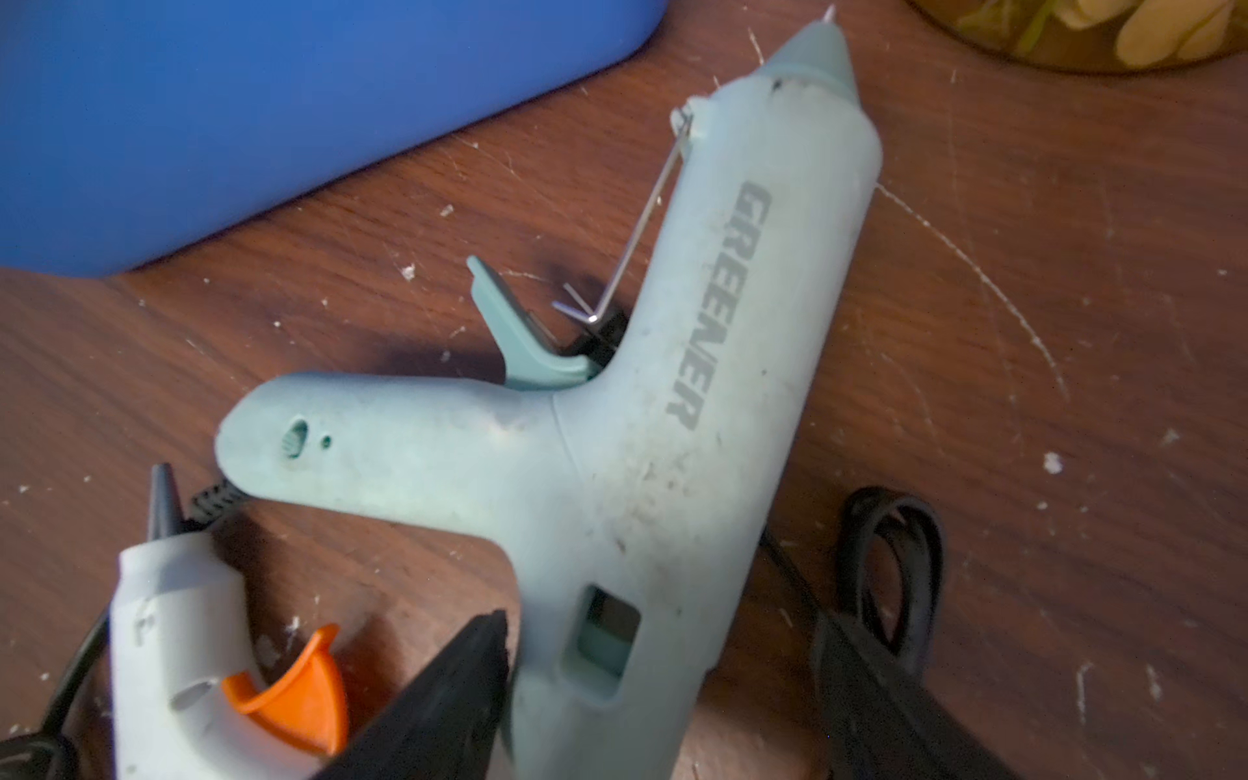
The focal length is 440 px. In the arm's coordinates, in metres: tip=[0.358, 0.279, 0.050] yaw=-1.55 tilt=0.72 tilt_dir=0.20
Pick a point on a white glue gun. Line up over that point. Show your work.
White glue gun: pixel (617, 475)
Spot straight below the gripper: (668, 645)
Offset right in the image ≈ -0.007 m
Offset up in the image ≈ 0.032 m
Image right, in the arm's axes = (cos(yaw), sin(yaw)) = (cos(-1.55), sin(-1.55)) = (0.021, -1.000)
Image up, in the arm's axes = (-sin(yaw), cos(yaw)) = (1.000, 0.021)
Move = offset right × image right + offset up × image up = -0.007 × (0.021, -1.000) + 0.032 × (1.000, 0.021) = (0.032, 0.008) m
Goal = tip + move = (0.358, 0.279) + (0.032, 0.008) = (0.390, 0.287) m
Distance to move = √(0.032² + 0.008²) = 0.033 m
Lined up already (within 0.02 m)? 0.033 ≥ 0.02, so no
